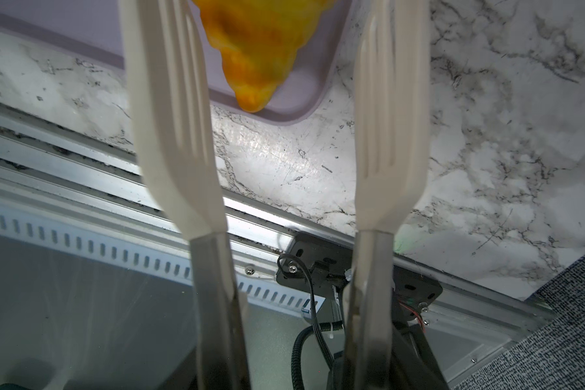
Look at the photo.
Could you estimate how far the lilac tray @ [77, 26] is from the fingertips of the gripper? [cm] about 21.5 cm
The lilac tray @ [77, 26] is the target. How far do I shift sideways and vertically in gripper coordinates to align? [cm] left: 14.6 cm / up: 11.1 cm
